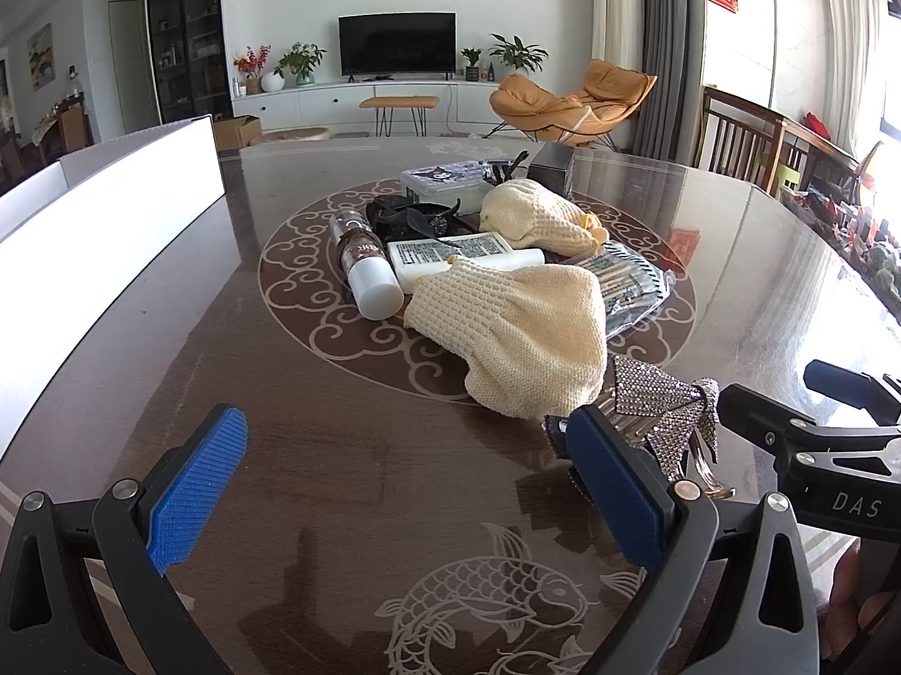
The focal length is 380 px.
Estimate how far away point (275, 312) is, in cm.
23.8
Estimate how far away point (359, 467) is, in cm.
15.2
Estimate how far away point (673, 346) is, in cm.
19.9
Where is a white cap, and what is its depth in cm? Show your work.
Position in the image: (376, 288)
Edges: (363, 258), (387, 318)
Size in the image = √((387 - 363)² + (318 - 258)²) = 65 px
Physical size ≈ 3.9 cm
Depth = focal length × physical size / size in the image = 380 × 3.9 / 65 = 22.8 cm
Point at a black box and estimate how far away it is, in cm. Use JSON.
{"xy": [552, 164], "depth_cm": 29.5}
